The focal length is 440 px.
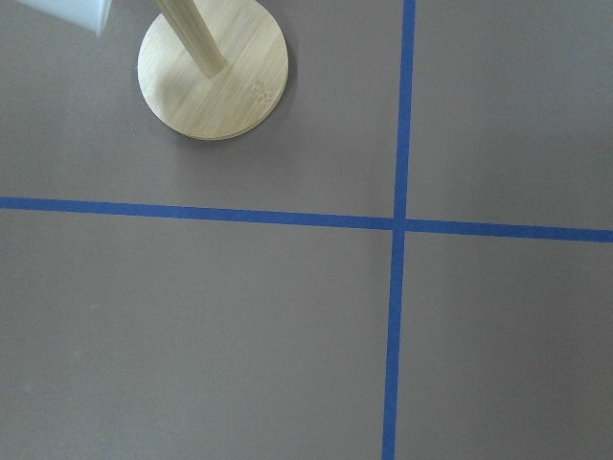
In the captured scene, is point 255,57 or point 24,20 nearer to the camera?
point 255,57

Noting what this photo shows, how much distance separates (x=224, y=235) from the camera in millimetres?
377

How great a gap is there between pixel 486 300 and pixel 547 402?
0.305 ft

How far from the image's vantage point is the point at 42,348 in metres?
0.381

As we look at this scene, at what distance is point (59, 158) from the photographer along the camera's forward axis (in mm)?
391

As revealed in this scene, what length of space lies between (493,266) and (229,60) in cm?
27.7

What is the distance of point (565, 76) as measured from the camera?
1.207 ft

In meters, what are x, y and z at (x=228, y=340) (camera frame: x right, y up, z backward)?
(-0.065, -0.091, -0.372)

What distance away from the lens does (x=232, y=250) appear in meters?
0.376

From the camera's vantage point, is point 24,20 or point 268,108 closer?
point 268,108

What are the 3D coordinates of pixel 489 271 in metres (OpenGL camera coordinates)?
(0.150, -0.032, -0.363)

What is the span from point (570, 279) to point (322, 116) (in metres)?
0.243

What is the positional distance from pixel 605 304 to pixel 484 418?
0.440ft

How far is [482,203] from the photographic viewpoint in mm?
366

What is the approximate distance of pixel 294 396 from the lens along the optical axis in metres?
0.366

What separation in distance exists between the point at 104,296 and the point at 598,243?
0.412 meters

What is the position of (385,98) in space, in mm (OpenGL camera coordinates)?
(67, 113, -376)

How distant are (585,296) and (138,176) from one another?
15.14 inches

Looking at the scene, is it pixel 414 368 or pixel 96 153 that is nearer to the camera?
pixel 414 368

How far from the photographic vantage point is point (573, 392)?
35.3cm

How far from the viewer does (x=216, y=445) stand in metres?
0.368
